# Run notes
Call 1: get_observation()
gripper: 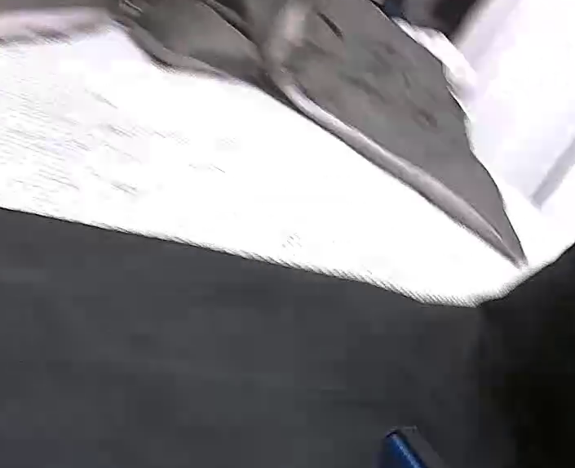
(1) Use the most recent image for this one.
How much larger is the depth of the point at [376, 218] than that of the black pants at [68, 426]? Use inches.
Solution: 16.5
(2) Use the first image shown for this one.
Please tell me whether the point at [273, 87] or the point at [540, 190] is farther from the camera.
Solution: point at [540, 190]
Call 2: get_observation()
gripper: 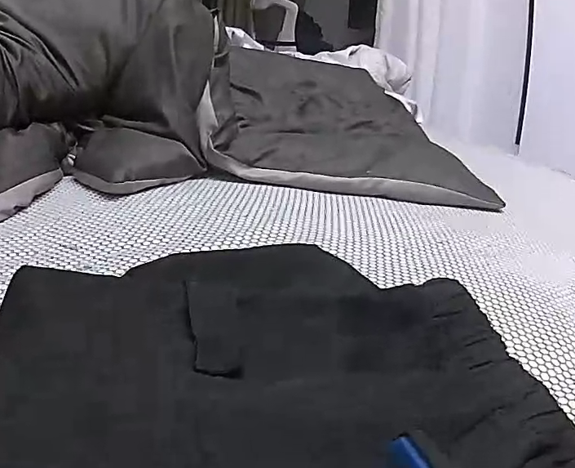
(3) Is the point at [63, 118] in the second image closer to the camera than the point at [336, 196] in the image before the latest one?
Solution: Nope.
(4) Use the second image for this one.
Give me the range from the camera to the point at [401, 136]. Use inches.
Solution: 40.1
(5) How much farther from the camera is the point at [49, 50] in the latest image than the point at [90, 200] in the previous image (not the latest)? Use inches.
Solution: 18.0
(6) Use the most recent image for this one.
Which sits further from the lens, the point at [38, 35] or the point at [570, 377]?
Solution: point at [38, 35]
